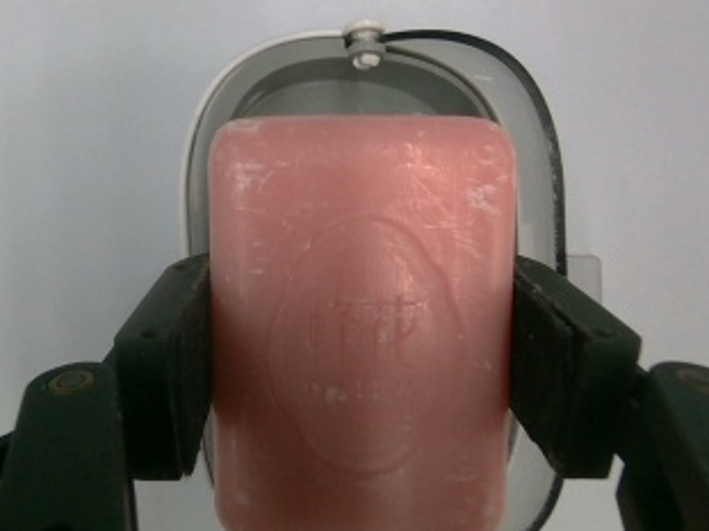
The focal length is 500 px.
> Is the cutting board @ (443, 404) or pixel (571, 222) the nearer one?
Not in this picture
> Find the distance between pixel (297, 518) and the camera. Give it in cm. No need to be exact. Don't use digits.
Seven centimetres
> Relative to the camera, is pixel (691, 482) farther off than pixel (165, 174)? Write 1 for yes and 0 for no.
0
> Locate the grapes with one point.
Can't see any grapes
